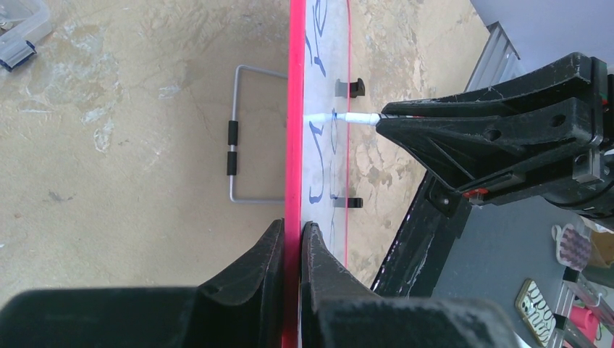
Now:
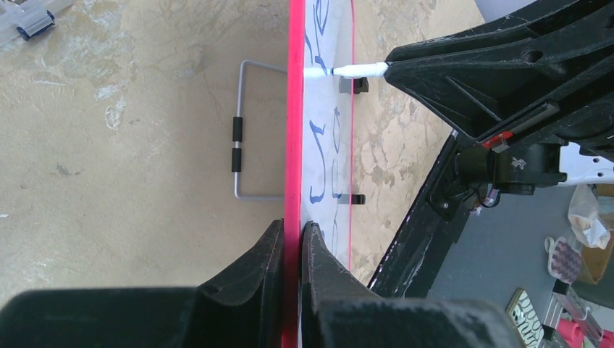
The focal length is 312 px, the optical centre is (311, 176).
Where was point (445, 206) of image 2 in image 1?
[446, 202]
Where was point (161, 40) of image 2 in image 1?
[145, 59]
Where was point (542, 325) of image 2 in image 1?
[554, 315]
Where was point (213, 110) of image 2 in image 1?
[202, 125]
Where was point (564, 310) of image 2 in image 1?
[576, 297]
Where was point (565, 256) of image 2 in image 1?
[574, 243]
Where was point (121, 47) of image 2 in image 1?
[105, 69]
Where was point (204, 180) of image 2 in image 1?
[198, 195]
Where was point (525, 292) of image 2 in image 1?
[534, 282]
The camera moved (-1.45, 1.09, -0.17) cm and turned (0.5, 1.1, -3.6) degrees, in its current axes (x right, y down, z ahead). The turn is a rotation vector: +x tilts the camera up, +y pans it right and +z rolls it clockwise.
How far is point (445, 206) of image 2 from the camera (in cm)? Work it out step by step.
Match in image 1: (446, 202)
Lens distortion: small
Corrected for the turn = (446, 202) rotated by (-0.5, -1.1, 3.6) degrees = (437, 213)
Parallax in x = 437 - 445 = -8 px, too small to triangulate
Estimated depth: about 52.1 cm
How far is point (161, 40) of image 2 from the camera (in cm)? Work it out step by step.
Match in image 1: (145, 59)
Lens distortion: small
Corrected for the turn = (145, 59) rotated by (-0.5, -1.1, 3.6) degrees = (145, 50)
Parallax in x = 145 - 161 = -16 px
Pixels from centre = 145 - 311 = -166 px
Depth = (focal length * move right - pixels from centre * move ahead) / parallax = (312 * (-1.45) - (-166) * (-0.17)) / (-16) = (-452.4 - 28.22) / (-16) = -480.62 / (-16) = 30.0 cm
